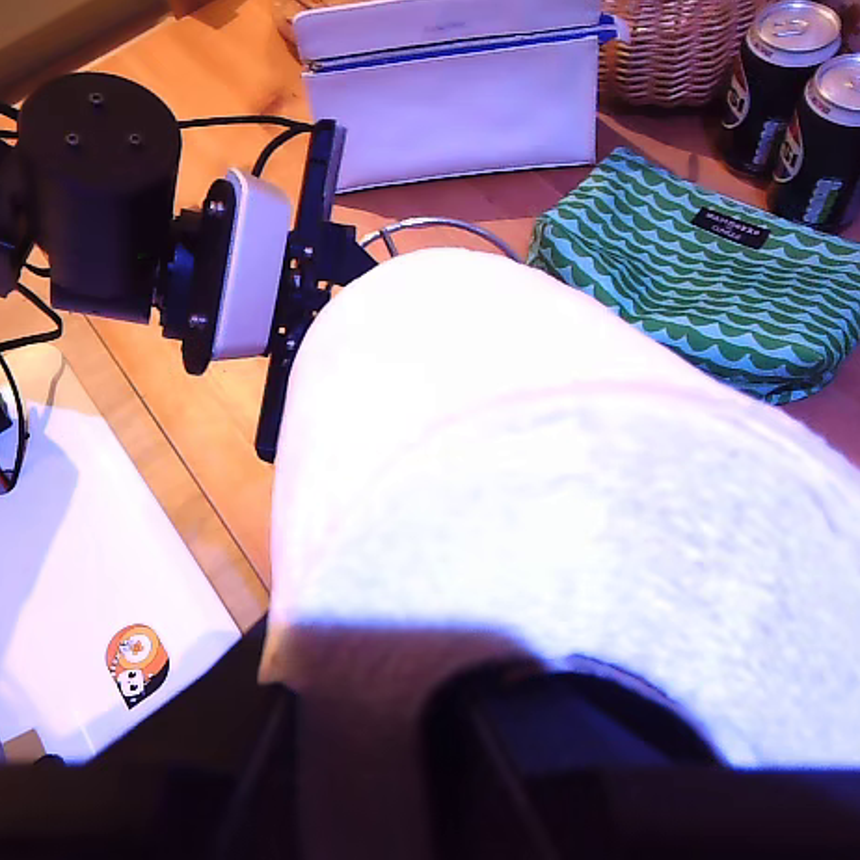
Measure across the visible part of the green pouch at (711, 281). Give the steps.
Real span: about 22.2 cm
Edges: (544, 214), (858, 340)
Span in pixels = sqrt((858 - 544)^2 + (340 - 214)^2) = 338 px
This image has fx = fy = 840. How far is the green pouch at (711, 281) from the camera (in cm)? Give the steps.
Depth = focal length * real span / span in pixels = 840 * 22.2 / 338 = 55.2 cm
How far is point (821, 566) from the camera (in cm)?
9.0
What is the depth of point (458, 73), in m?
0.638
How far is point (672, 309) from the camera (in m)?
0.560
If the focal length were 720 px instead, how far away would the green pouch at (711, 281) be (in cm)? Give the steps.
Depth = focal length * real span / span in pixels = 720 * 22.2 / 338 = 47.3 cm
